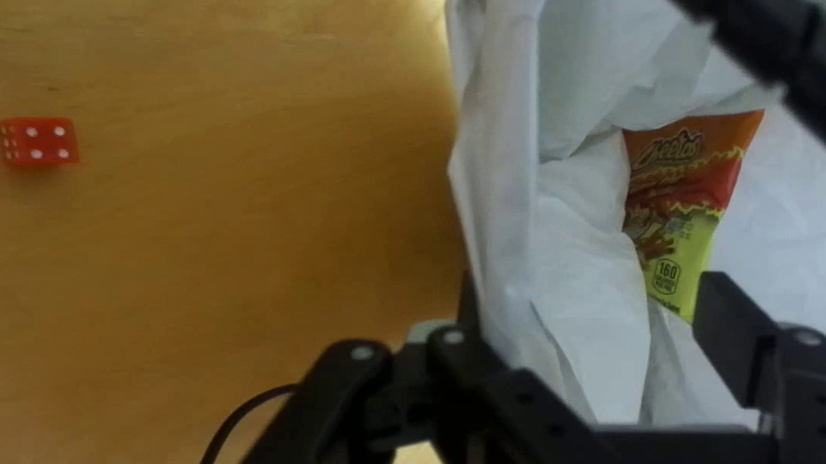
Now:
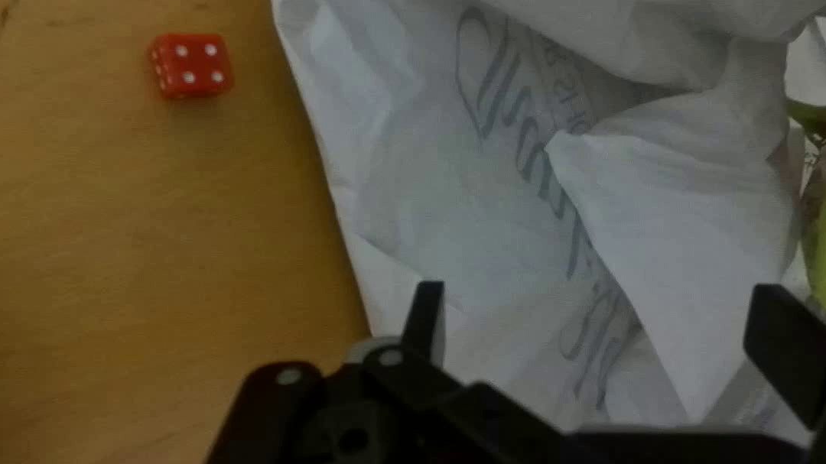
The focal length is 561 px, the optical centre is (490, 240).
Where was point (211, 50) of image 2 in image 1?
[60, 132]
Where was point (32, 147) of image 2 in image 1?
out of view
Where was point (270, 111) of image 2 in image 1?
[110, 179]
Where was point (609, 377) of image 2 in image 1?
hidden
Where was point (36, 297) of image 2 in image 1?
out of view
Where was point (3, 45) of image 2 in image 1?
out of view
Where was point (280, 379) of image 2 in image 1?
on the gripper
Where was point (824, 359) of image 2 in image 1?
on the gripper
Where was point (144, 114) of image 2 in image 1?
out of view
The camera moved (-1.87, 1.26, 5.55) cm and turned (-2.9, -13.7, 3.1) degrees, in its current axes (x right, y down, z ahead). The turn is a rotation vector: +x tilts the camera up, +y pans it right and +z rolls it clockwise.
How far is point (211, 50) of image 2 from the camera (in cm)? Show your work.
Match in image 1: (60, 132)
Lens distortion: small
Corrected for the turn = (60, 132) rotated by (2.9, 13.7, -3.1) degrees = (235, 136)
Shift in y = 136 - 50 = 86 px
Pixels from centre = 136 - 240 = -104 px
Depth = (focal length * move down - pixels from centre * move ahead) / shift = (561 * 1.26 - (-104) * 5.55) / 86 = (706.86 - (-577.2)) / 86 = 1284.06 / 86 = 14.9 cm
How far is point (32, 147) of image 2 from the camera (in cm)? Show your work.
Match in image 1: out of view, so can't triangulate
Depth by eye: about 13.4 cm
